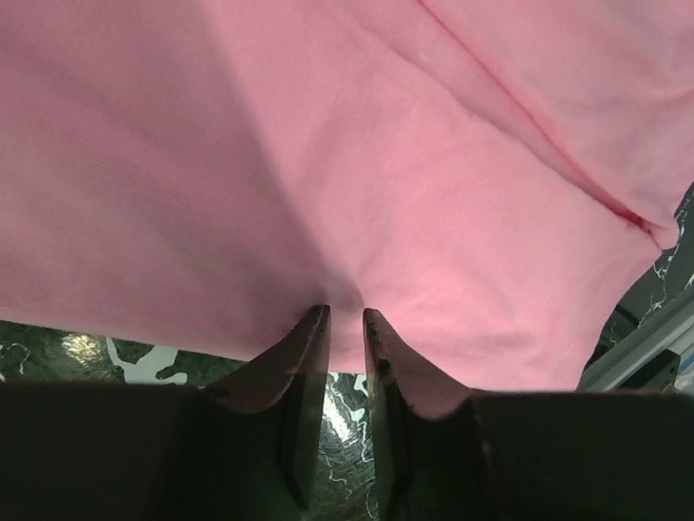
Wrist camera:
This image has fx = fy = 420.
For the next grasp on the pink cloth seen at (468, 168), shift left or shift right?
right
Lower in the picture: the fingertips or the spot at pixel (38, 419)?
the spot at pixel (38, 419)
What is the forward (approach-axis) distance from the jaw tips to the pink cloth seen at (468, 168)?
around 4.4 cm
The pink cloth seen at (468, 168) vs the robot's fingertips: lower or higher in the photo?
higher
